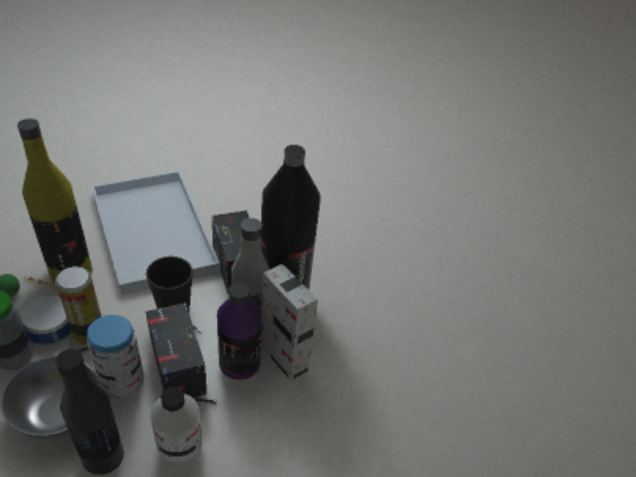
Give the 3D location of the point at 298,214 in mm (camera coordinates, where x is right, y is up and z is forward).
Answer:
(-32, 31, 912)

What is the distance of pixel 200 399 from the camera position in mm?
919

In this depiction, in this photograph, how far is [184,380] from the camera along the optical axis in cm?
88.7

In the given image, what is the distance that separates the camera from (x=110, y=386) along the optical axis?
34.91 inches

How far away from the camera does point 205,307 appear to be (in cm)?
106.6

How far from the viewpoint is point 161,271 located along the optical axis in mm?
1022

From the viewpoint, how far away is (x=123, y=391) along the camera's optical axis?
89.8 cm

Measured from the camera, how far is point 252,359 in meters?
0.94

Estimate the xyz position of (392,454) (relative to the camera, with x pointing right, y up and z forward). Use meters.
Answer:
(0.108, -0.319, 0.888)

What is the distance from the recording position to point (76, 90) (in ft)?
5.09

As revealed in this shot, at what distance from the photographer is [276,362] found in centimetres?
98.6
